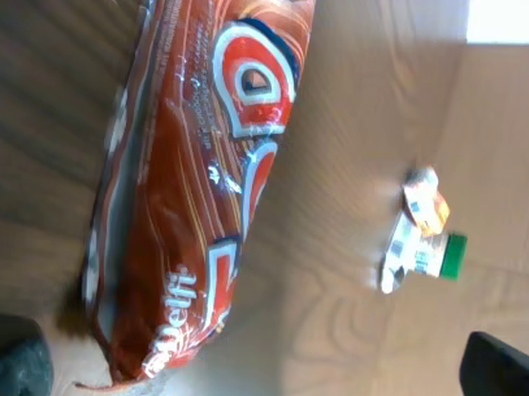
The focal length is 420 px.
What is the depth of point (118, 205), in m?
0.095
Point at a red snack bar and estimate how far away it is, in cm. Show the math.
Pixel: (221, 48)
Edge pixels: (108, 151), (257, 197)
Span in pixels = √((257 − 108)² + (197 − 151)²) = 156 px
Physical span ≈ 3.8 cm
Distance from the camera = focal length × physical span / span in pixels = 420 × 3.8 / 156 = 10.2 cm
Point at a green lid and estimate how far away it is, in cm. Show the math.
Pixel: (455, 246)
Edge pixels: (448, 278), (459, 234)
Span in pixels = √((459 − 448)² + (278 − 234)²) = 45 px
Physical span ≈ 6.4 cm
Distance from the camera = focal length × physical span / span in pixels = 420 × 6.4 / 45 = 59.7 cm
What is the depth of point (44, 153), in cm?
8.6
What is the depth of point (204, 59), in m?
0.098
